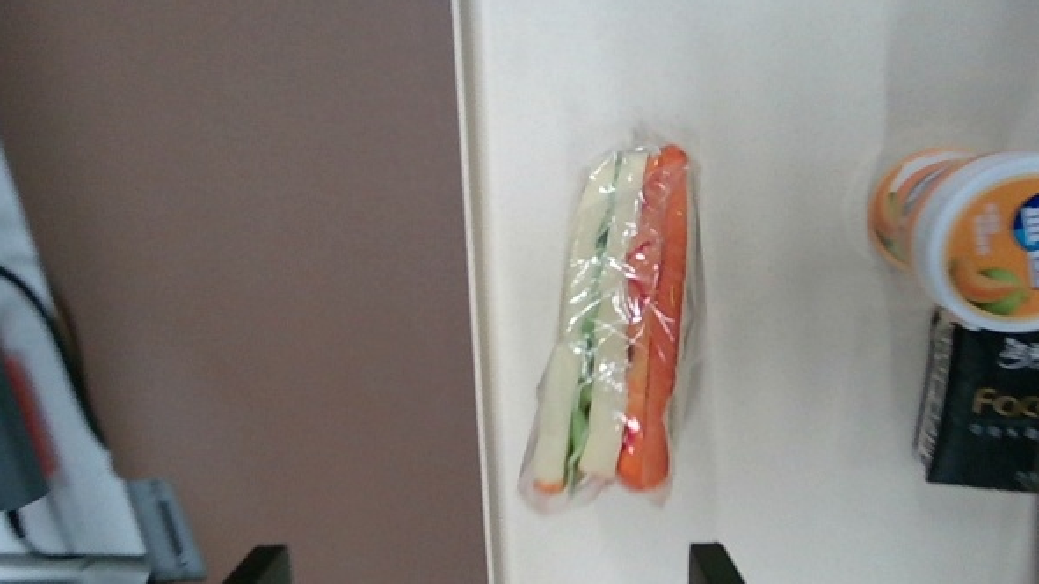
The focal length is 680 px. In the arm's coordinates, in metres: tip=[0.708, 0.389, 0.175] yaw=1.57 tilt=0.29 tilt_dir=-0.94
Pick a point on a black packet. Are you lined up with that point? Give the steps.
Black packet: pixel (997, 407)
Where the gripper would land: (578, 380)
Gap right in the picture ≈ 0.160 m
Gap up in the picture ≈ -0.019 m
Picture right, in the arm's axes = (cos(yaw), sin(yaw)) = (cos(1.57), sin(1.57)) = (0.001, 1.000)
Picture up, in the arm's axes = (-sin(yaw), cos(yaw)) = (-1.000, 0.001)
Move = gap right × picture right + gap up × picture up = 0.160 × (0.001, 1.000) + (-0.019) × (-1.000, 0.001) = (0.019, 0.160) m
New position = tip + move = (0.708, 0.389) + (0.019, 0.160) = (0.727, 0.549) m
Distance to move = √(0.019² + 0.160²) = 0.161 m
Lined up (within 0.02 m)? 0.161 ≥ 0.02, so no
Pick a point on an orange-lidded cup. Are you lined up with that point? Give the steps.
Orange-lidded cup: pixel (1006, 236)
Where the gripper would land: (578, 380)
Gap right in the picture ≈ 0.131 m
Gap up in the picture ≈ 0.058 m
Picture right, in the arm's axes = (cos(yaw), sin(yaw)) = (cos(1.57), sin(1.57)) = (0.001, 1.000)
Picture up, in the arm's axes = (-sin(yaw), cos(yaw)) = (-1.000, 0.001)
Move = gap right × picture right + gap up × picture up = 0.131 × (0.001, 1.000) + 0.058 × (-1.000, 0.001) = (-0.058, 0.131) m
New position = tip + move = (0.708, 0.389) + (-0.058, 0.131) = (0.650, 0.520) m
Distance to move = √((-0.058)² + 0.131²) = 0.143 m
Lined up (within 0.02 m)? 0.143 ≥ 0.02, so no
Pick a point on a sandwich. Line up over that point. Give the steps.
Sandwich: pixel (617, 328)
Where the gripper would land: (578, 380)
Gap right in the picture ≈ 0.013 m
Gap up in the picture ≈ 0.018 m
Picture right, in the arm's axes = (cos(yaw), sin(yaw)) = (cos(1.57), sin(1.57)) = (0.001, 1.000)
Picture up, in the arm's axes = (-sin(yaw), cos(yaw)) = (-1.000, 0.001)
Move = gap right × picture right + gap up × picture up = 0.013 × (0.001, 1.000) + 0.018 × (-1.000, 0.001) = (-0.018, 0.013) m
New position = tip + move = (0.708, 0.389) + (-0.018, 0.013) = (0.690, 0.402) m
Distance to move = √((-0.018)² + 0.013²) = 0.022 m
Lined up to begin with (within 0.02 m)? 0.022 ≥ 0.02, so no
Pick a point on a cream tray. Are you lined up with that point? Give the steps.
Cream tray: pixel (795, 106)
Where the gripper would land: (578, 380)
Gap right in the picture ≈ 0.077 m
Gap up in the picture ≈ 0.096 m
Picture right, in the arm's axes = (cos(yaw), sin(yaw)) = (cos(1.57), sin(1.57)) = (0.001, 1.000)
Picture up, in the arm's axes = (-sin(yaw), cos(yaw)) = (-1.000, 0.001)
Move = gap right × picture right + gap up × picture up = 0.077 × (0.001, 1.000) + 0.096 × (-1.000, 0.001) = (-0.096, 0.077) m
New position = tip + move = (0.708, 0.389) + (-0.096, 0.077) = (0.612, 0.466) m
Distance to move = √((-0.096)² + 0.077²) = 0.123 m
Lined up (within 0.02 m)? 0.123 ≥ 0.02, so no
